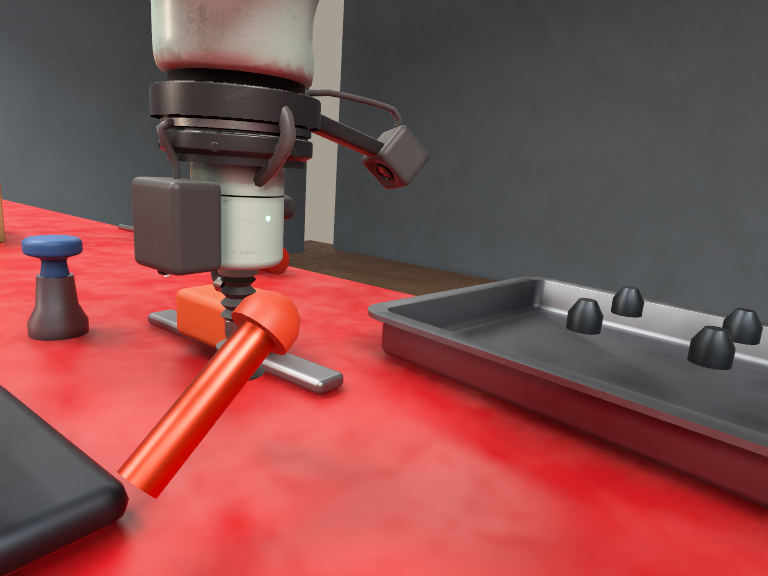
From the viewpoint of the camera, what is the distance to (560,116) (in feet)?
15.259

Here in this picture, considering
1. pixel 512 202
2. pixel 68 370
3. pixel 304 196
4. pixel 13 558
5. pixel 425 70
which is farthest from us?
pixel 304 196

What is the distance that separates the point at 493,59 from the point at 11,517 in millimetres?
5409

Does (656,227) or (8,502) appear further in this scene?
(656,227)

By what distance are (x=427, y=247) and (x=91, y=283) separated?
17.112 feet

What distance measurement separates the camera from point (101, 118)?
13.550 ft

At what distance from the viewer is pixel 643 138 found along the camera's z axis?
14.021ft

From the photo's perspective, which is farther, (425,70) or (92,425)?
(425,70)

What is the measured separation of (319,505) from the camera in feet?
0.710

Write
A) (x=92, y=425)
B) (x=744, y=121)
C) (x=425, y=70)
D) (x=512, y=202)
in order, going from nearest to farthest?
1. (x=92, y=425)
2. (x=744, y=121)
3. (x=512, y=202)
4. (x=425, y=70)

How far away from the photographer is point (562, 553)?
0.198m

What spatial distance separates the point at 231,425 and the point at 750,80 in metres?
4.739

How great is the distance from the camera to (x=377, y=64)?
227.13 inches

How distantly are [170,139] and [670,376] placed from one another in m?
0.366

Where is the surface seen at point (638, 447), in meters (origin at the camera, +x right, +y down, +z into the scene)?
(0.130, 0.081, 0.267)

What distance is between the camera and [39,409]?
280 millimetres

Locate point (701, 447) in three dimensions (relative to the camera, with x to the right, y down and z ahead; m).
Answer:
(0.150, 0.075, 0.246)

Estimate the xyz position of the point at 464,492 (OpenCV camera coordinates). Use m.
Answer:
(0.036, 0.091, 0.232)

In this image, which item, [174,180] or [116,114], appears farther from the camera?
[116,114]

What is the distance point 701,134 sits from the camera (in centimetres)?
402.7

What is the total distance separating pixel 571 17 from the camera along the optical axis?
4484 millimetres

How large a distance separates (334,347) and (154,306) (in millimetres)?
193

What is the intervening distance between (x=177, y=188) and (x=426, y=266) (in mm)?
5572
